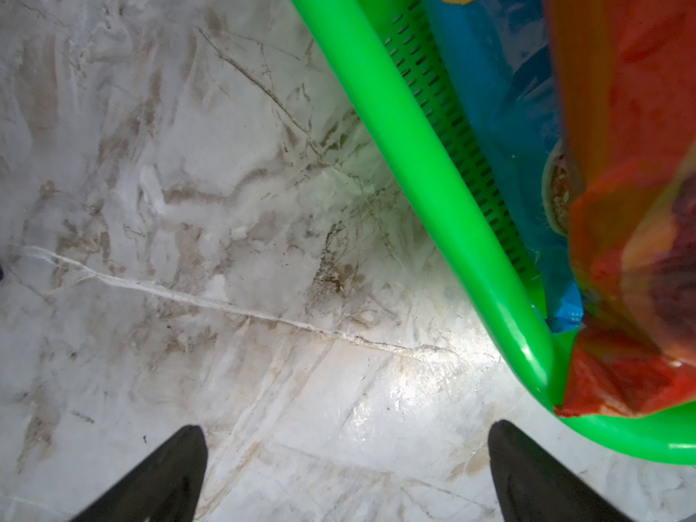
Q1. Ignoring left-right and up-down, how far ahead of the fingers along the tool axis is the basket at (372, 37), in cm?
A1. 4.3 cm

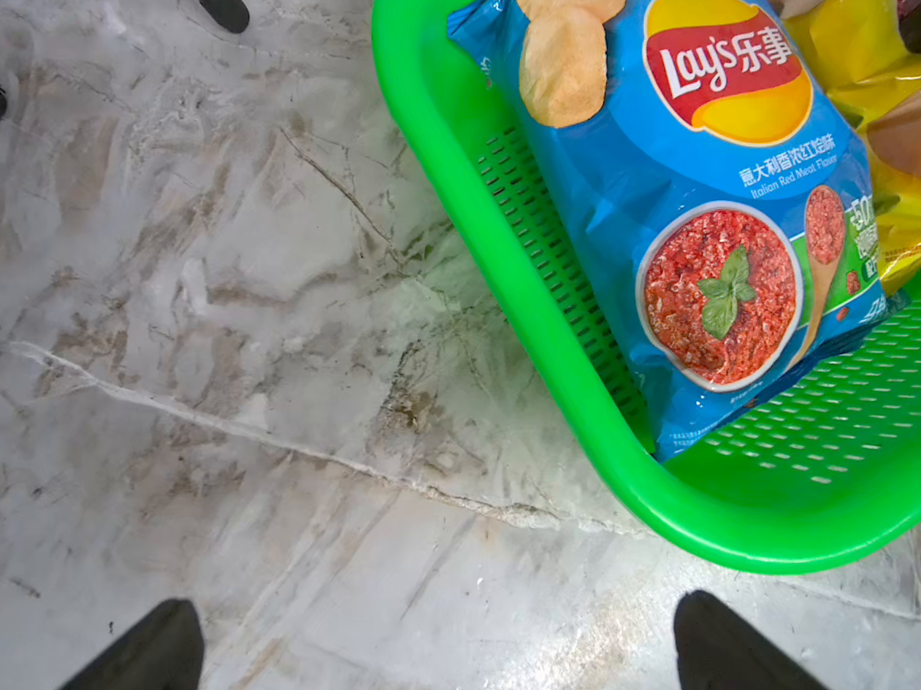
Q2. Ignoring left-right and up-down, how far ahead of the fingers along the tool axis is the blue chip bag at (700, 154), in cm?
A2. 13.7 cm

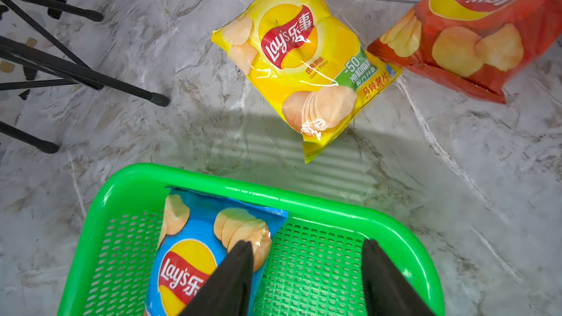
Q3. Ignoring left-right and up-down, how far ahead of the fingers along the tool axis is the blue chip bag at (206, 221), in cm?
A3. 11.3 cm

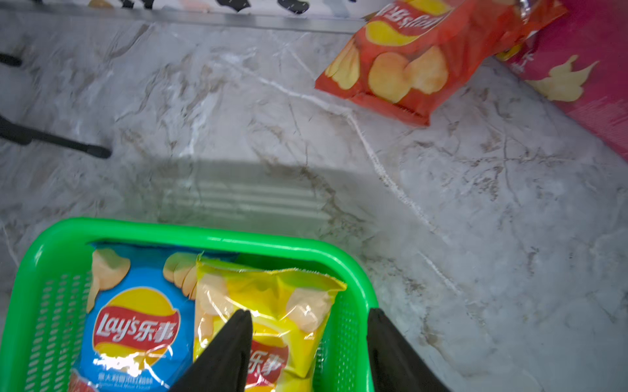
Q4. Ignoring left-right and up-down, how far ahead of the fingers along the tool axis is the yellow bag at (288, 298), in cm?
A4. 8.7 cm

